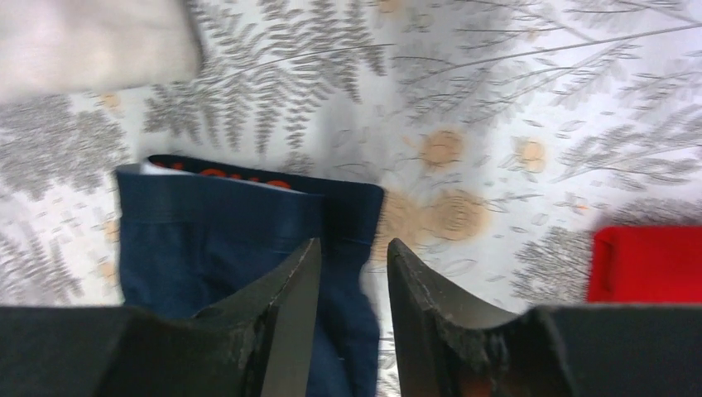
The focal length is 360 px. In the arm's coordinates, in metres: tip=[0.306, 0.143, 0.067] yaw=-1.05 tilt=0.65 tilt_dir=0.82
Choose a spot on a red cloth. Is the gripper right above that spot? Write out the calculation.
Red cloth: at (646, 258)
Spot straight below the gripper: (376, 209)
Gap right in the picture ~ 0.130 m
Gap up in the picture ~ -0.011 m
Picture right, in the arm's axes = (cos(yaw), sin(yaw)) = (cos(-1.05), sin(-1.05)) = (0.498, -0.867)
Picture up, in the arm's axes = (-sin(yaw), cos(yaw)) = (0.867, 0.498)
Move = gap right * picture right + gap up * picture up = 0.130 * (0.498, -0.867) + (-0.011) * (0.867, 0.498) = (0.055, -0.118) m
Target = tip + move = (0.306, 0.143) + (0.055, -0.118) = (0.361, 0.025) m
Distance to move = sqrt(0.055**2 + (-0.118)**2) = 0.130 m
Lined up (within 0.02 m)? 0.130 >= 0.02, so no
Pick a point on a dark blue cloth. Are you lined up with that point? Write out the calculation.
Dark blue cloth: at (210, 229)
Spot straight below the gripper: (376, 209)
Gap right in the picture ~ -0.094 m
Gap up in the picture ~ -0.012 m
Picture right, in the arm's axes = (cos(yaw), sin(yaw)) = (cos(-1.05), sin(-1.05)) = (0.498, -0.867)
Picture up, in the arm's axes = (-sin(yaw), cos(yaw)) = (0.867, 0.498)
Move = gap right * picture right + gap up * picture up = -0.094 * (0.498, -0.867) + (-0.012) * (0.867, 0.498) = (-0.057, 0.076) m
Target = tip + move = (0.306, 0.143) + (-0.057, 0.076) = (0.249, 0.219) m
Distance to move = sqrt((-0.057)**2 + 0.076**2) = 0.095 m
Lined up (within 0.02 m)? 0.095 >= 0.02, so no
